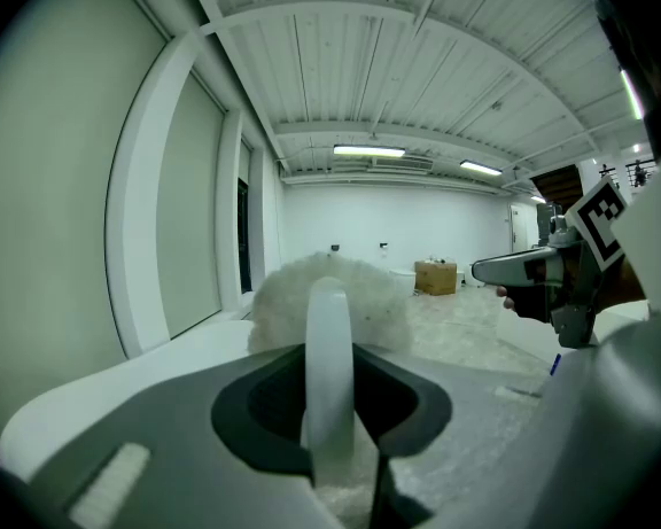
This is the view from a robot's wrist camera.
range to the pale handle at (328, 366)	3.1 in
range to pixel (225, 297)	56.3 in
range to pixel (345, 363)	3.2 in
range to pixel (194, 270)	43.7 in
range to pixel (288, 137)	80.5 in
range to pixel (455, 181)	125.6 in
